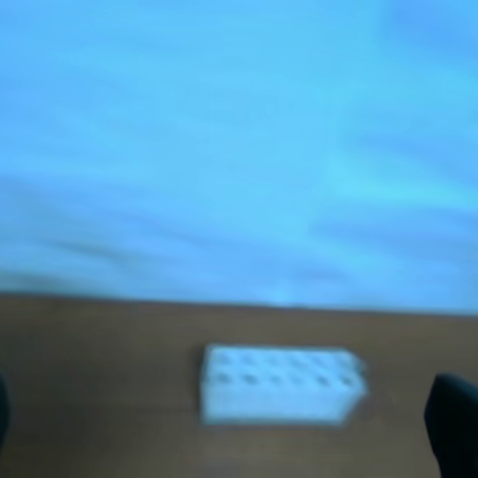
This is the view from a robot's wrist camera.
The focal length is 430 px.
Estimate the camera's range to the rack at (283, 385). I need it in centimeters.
It's 49.0 centimetres away.
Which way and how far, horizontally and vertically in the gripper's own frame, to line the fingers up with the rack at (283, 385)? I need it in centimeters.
Shift 6.9 centimetres to the right and 29.1 centimetres down.
